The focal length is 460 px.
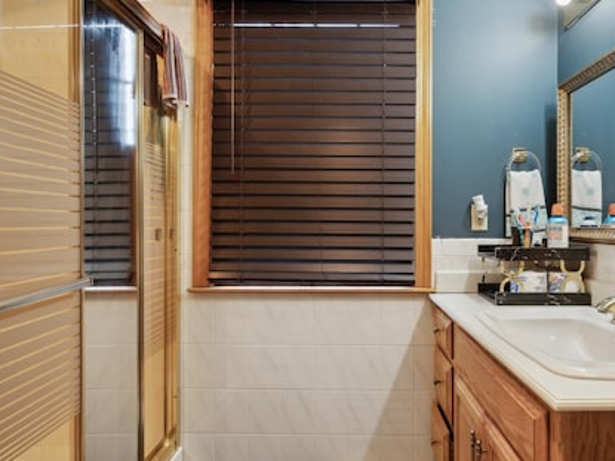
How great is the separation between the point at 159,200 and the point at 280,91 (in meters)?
0.77

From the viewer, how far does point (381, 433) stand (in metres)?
2.20

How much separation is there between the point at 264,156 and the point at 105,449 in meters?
1.36

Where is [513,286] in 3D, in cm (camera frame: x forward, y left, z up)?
(182, -85, -23)

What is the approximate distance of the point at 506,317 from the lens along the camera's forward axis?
5.01 ft

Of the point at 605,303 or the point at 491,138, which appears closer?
the point at 605,303

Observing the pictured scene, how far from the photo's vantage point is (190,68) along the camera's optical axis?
2.26 m

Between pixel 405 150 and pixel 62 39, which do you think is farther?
pixel 405 150

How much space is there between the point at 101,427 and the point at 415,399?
134cm

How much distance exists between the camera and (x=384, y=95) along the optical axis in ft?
7.18

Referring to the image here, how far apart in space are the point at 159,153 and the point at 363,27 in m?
1.14

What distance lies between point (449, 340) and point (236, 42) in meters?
1.70

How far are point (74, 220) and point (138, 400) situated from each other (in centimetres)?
86

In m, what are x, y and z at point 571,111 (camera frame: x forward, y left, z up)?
(1.96, -1.20, 0.54)

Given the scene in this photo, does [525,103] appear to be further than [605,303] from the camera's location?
Yes

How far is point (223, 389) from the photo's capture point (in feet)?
7.45

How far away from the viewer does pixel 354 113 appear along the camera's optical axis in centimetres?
220

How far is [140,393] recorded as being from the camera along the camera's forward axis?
1.94 meters

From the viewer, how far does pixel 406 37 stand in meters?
2.19

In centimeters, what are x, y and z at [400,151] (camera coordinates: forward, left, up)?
(220, -46, 39)

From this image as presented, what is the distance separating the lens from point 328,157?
7.29 ft
